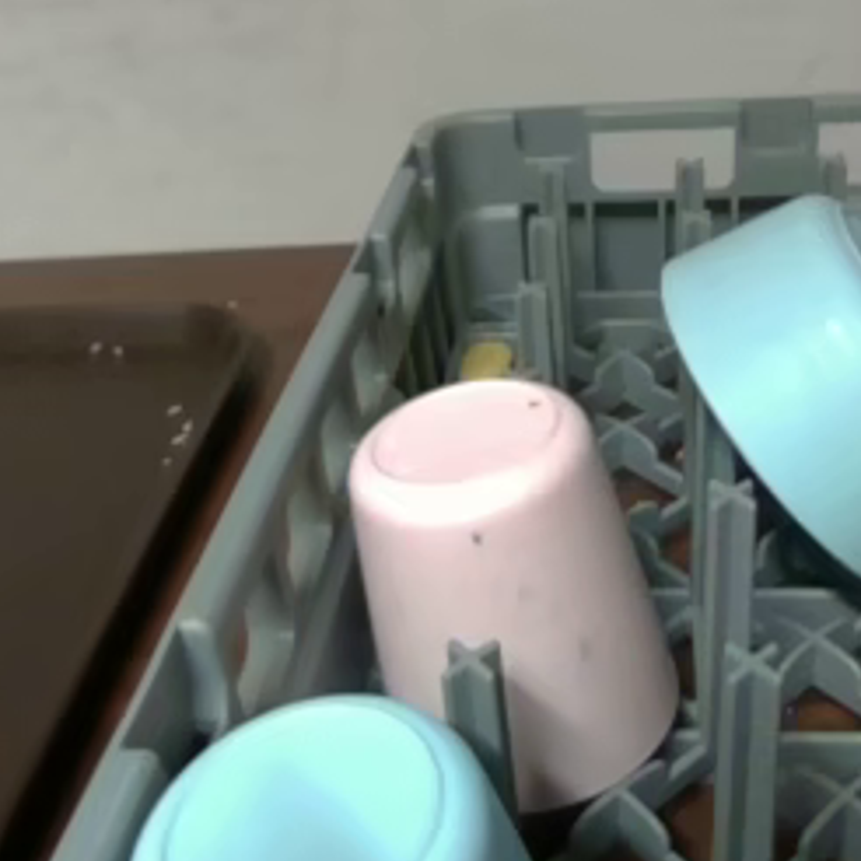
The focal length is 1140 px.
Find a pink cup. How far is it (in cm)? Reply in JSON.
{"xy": [491, 523], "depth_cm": 23.9}
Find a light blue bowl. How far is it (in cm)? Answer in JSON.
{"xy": [841, 365], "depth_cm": 27.6}
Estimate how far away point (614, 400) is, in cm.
44.8
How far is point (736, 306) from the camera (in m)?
0.292
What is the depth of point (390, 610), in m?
0.256
